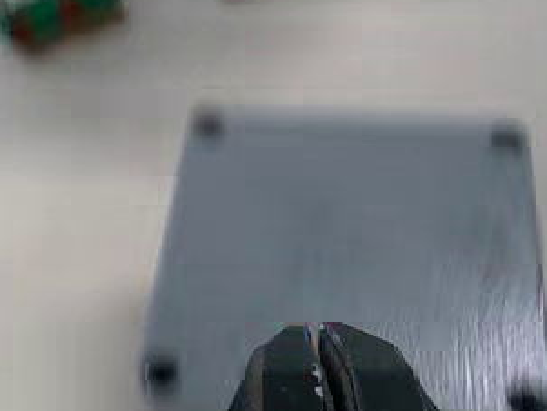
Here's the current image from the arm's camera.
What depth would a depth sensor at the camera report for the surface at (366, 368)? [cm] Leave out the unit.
7.4
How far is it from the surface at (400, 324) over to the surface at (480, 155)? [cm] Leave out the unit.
3.9
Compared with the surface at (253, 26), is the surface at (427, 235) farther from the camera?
No
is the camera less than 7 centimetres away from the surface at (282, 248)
No
